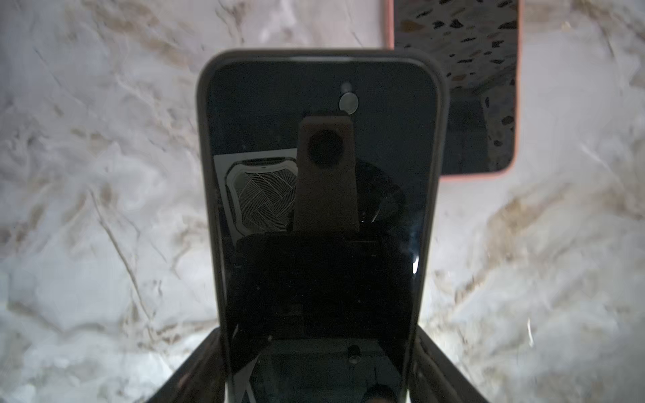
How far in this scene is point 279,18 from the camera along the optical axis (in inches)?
5.44

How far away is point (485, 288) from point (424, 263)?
4.10 inches

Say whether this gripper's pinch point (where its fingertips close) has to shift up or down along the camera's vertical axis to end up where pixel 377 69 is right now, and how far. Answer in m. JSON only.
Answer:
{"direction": "up", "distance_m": 0.092}

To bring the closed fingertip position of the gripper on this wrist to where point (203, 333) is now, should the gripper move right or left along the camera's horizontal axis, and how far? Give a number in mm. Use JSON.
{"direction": "left", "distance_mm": 79}

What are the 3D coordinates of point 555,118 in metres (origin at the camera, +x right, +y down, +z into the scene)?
(0.149, -0.054, 0.142)

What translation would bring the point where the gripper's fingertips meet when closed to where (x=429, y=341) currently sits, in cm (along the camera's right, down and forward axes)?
(4.2, -0.7, -1.2)

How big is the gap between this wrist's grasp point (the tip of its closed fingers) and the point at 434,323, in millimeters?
101

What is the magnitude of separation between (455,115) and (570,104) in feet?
0.253

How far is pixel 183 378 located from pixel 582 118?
0.240 meters

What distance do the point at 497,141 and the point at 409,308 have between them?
114mm

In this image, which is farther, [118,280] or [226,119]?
[118,280]

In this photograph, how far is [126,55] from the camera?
0.145m

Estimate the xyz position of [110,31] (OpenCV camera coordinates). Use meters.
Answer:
(-0.132, -0.107, 0.144)

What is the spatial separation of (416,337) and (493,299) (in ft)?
0.351

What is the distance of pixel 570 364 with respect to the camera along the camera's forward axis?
0.503 feet

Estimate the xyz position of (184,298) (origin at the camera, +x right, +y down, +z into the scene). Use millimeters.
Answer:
(-92, 56, 157)

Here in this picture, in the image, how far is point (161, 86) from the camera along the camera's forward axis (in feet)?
0.479

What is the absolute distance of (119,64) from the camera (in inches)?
5.73

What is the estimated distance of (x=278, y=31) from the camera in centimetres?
13.9

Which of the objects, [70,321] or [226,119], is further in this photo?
[70,321]

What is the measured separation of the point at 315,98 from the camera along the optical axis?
7.0 centimetres

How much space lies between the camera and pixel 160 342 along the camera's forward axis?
0.160m

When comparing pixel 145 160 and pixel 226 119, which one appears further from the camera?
pixel 145 160

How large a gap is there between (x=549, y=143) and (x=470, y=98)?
0.201ft

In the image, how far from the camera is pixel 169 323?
0.158m
